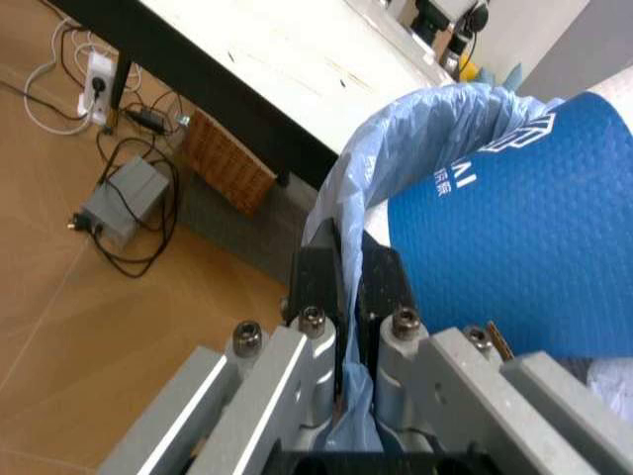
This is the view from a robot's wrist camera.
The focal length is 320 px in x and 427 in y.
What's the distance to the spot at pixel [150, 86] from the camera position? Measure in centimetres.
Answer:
132.3 centimeters
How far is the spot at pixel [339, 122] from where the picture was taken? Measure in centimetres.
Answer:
31.7 centimeters
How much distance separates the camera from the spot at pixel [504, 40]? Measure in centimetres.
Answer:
238.6 centimeters
